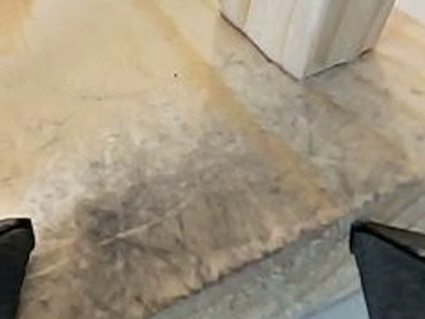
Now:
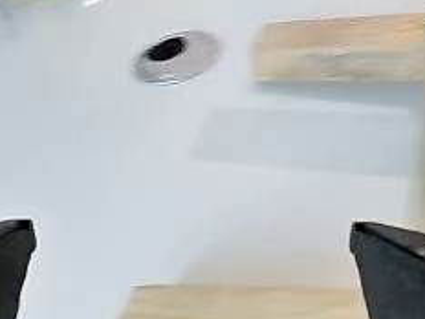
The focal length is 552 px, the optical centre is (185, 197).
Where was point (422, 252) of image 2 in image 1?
on the gripper
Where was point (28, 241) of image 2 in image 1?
on the gripper
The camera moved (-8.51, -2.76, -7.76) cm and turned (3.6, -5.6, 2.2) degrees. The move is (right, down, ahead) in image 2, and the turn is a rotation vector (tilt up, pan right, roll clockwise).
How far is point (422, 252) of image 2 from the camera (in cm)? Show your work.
Match in image 1: it moves with the camera, so can't triangulate
Depth ~ 7.5 cm
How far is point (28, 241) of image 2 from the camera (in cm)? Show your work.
Match in image 1: it moves with the camera, so can't triangulate
Depth ~ 9.6 cm
